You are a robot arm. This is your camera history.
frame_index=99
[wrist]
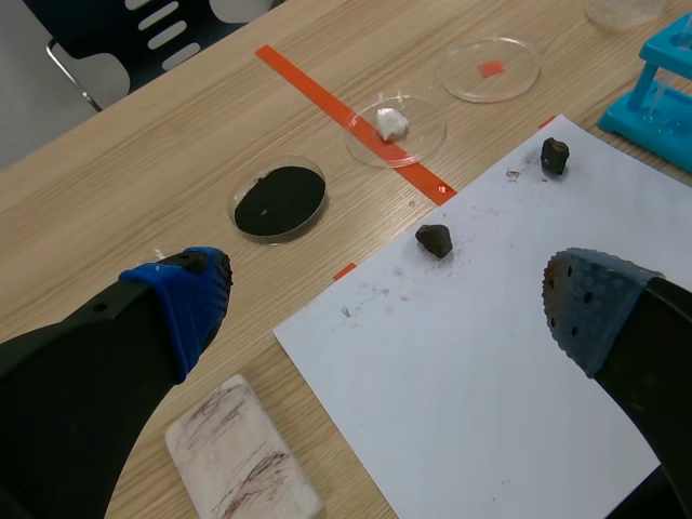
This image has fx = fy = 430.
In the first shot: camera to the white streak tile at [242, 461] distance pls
About 25.4 centimeters.
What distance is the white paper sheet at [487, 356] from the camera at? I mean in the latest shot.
About 27.1 centimeters.
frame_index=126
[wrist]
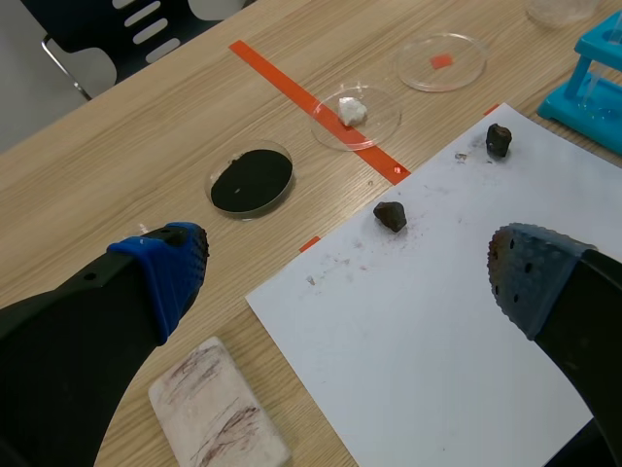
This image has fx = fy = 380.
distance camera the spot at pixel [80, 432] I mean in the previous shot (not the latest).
About 6.9 centimeters.
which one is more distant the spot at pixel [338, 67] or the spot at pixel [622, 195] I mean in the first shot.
The spot at pixel [338, 67].
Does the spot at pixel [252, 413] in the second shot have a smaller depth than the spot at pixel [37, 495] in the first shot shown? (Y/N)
N.
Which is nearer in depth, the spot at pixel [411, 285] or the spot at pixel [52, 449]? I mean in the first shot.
The spot at pixel [52, 449].
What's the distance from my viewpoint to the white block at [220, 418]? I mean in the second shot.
About 25.2 centimeters.
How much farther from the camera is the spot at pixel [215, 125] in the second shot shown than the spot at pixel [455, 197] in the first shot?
9.0 centimeters.
